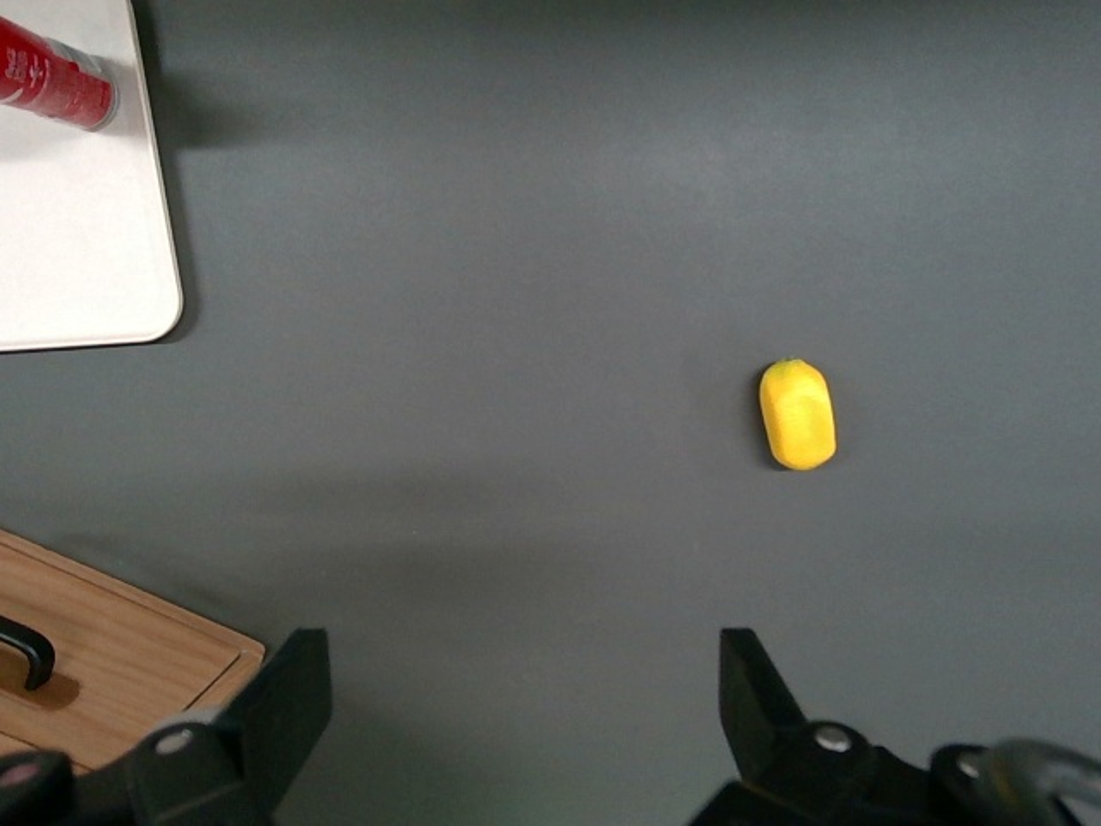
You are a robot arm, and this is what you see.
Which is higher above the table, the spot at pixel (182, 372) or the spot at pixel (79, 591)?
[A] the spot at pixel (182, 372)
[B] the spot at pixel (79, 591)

B

